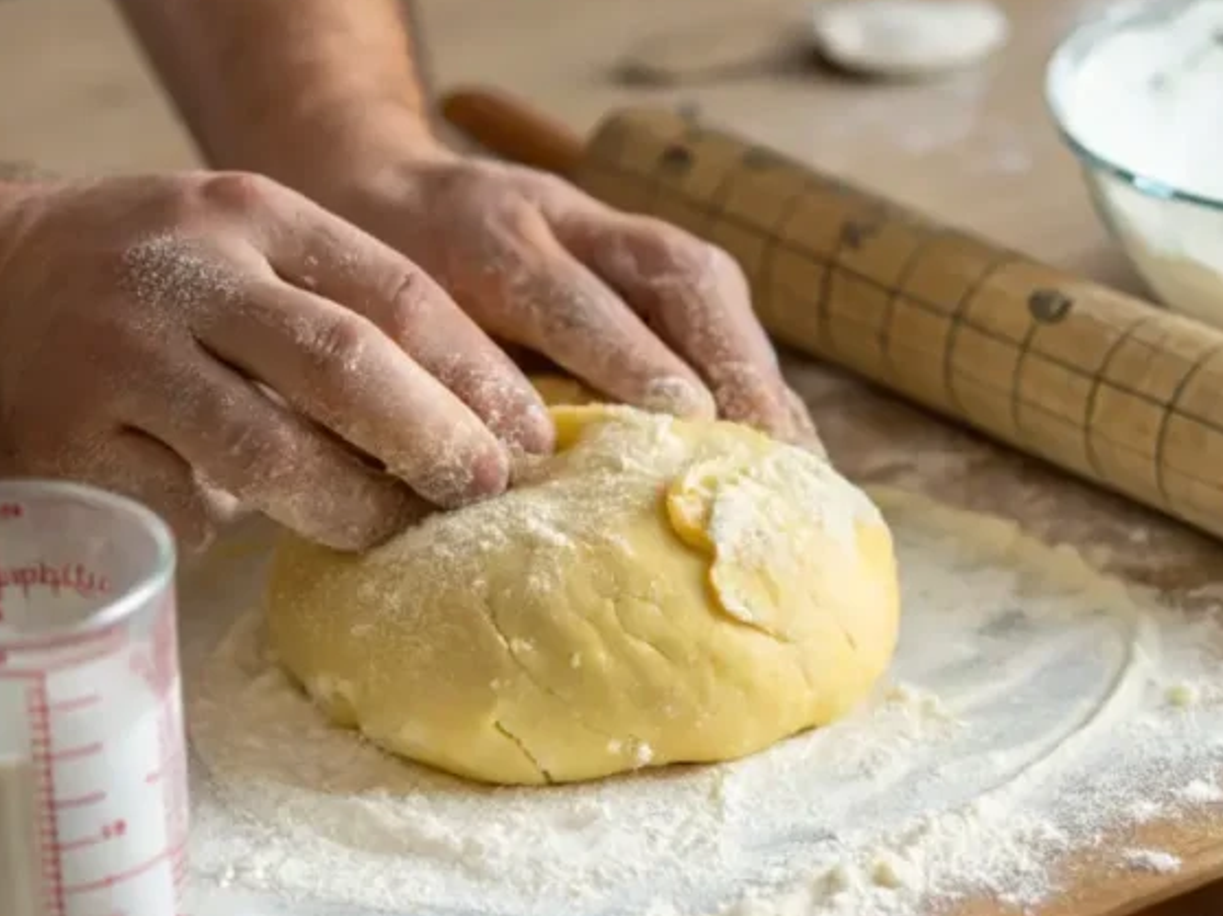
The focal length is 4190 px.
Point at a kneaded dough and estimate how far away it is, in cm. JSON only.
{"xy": [603, 605], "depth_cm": 93.2}
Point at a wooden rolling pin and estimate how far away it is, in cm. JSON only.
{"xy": [1110, 380], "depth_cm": 104.1}
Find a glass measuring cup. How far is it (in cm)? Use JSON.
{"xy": [16, 757], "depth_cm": 80.5}
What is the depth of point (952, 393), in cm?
108.6
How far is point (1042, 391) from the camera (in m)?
1.06
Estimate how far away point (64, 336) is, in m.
0.93
